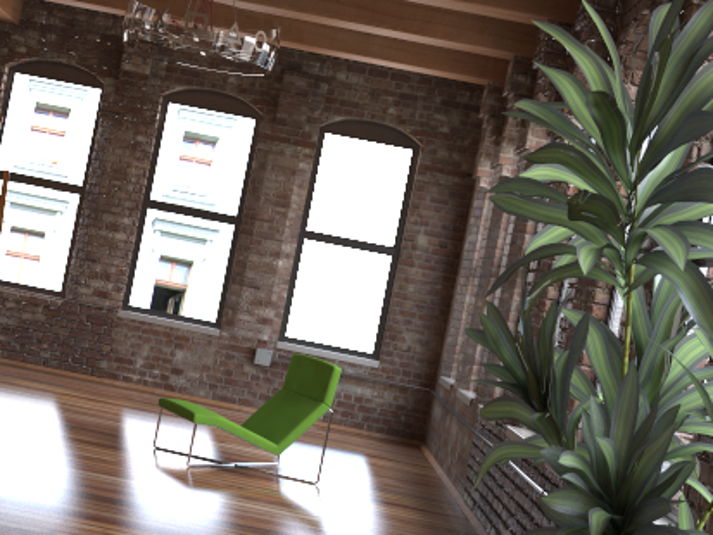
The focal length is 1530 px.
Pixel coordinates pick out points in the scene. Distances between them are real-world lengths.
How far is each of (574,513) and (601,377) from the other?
0.56 meters

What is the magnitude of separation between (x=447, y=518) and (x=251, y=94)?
18.3 feet

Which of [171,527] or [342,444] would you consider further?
[342,444]

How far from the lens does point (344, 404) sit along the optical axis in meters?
14.0

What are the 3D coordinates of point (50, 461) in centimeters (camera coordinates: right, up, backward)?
(-175, -111, -866)

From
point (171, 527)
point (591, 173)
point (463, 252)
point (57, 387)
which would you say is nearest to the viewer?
point (591, 173)

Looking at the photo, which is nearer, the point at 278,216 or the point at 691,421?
the point at 691,421

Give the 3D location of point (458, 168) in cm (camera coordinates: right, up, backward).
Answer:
(93, 91, -1406)

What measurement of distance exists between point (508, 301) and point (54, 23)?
18.4 feet

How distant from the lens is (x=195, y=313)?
14157 mm

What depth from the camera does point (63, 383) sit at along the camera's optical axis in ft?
43.0

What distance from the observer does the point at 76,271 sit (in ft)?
45.9

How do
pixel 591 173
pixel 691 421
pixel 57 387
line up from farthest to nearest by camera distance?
pixel 57 387 → pixel 691 421 → pixel 591 173

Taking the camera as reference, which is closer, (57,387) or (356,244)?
(57,387)

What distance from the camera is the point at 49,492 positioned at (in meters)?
7.64

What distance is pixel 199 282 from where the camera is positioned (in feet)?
46.5

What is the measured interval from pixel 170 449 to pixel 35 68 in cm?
534

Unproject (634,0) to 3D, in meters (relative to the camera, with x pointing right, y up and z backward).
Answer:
(1.34, 1.29, -7.49)

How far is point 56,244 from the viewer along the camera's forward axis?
14114mm

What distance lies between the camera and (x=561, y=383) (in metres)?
3.57

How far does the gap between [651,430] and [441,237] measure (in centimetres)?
1085

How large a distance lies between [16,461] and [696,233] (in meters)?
5.89

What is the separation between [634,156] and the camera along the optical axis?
3.29 m
